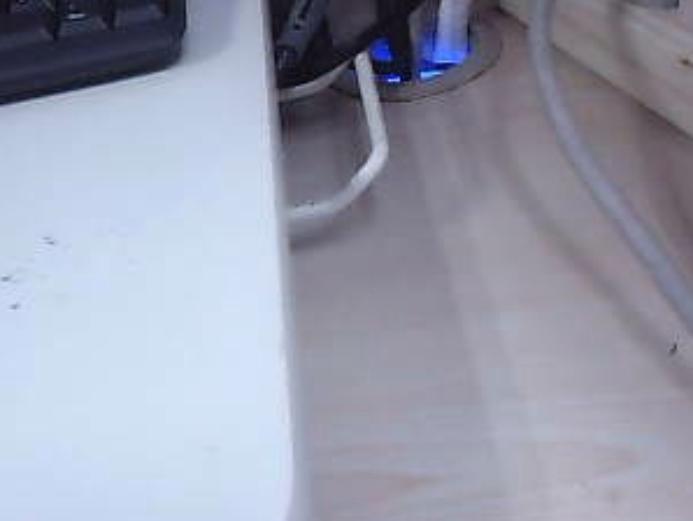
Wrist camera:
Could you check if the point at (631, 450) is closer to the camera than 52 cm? yep
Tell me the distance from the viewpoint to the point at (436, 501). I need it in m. 0.273 m
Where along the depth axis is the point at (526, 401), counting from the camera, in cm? 29.8 cm
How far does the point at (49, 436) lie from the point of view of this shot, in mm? 228 mm
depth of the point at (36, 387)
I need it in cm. 24.1 cm
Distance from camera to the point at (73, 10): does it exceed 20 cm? yep
